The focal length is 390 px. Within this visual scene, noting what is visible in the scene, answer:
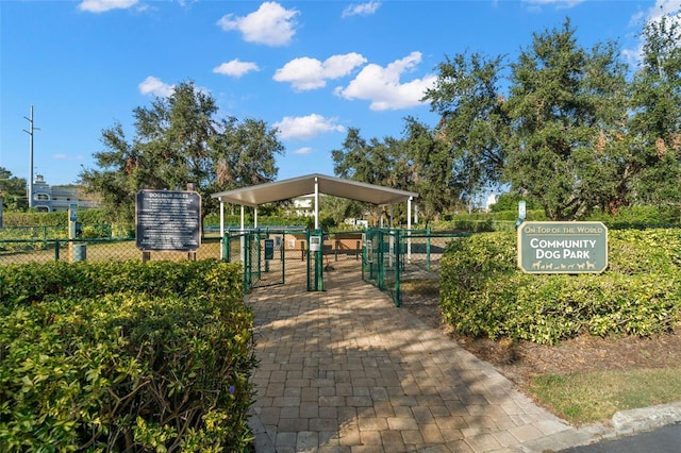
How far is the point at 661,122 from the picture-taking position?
10.8 meters

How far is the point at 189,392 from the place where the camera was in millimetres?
1919

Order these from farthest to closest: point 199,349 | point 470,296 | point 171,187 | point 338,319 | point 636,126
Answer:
1. point 171,187
2. point 636,126
3. point 338,319
4. point 470,296
5. point 199,349

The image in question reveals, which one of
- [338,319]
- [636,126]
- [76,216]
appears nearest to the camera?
[338,319]

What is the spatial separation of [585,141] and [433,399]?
11665mm

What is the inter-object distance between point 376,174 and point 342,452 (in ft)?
91.5

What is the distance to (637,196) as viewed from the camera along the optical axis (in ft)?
37.7

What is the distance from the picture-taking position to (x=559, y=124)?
12.3m

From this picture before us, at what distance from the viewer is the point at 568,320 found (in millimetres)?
4676

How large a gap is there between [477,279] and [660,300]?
216 centimetres

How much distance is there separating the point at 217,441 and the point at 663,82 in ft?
45.9

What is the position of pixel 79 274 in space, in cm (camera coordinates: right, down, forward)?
(-272, 50, 407)

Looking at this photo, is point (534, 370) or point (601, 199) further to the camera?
point (601, 199)

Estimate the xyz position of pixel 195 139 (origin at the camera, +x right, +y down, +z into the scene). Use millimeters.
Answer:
(-7533, -4498, 20250)

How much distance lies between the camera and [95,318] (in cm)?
210

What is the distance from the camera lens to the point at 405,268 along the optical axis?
12.6 m

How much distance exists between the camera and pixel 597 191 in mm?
11961

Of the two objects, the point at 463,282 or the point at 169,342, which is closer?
the point at 169,342

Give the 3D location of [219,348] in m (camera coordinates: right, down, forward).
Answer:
(-0.64, 0.65, 2.07)

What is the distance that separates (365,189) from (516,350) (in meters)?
7.36

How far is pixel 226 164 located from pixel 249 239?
40.3 feet

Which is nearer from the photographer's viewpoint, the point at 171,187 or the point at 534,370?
the point at 534,370

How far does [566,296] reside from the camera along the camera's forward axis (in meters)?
4.60
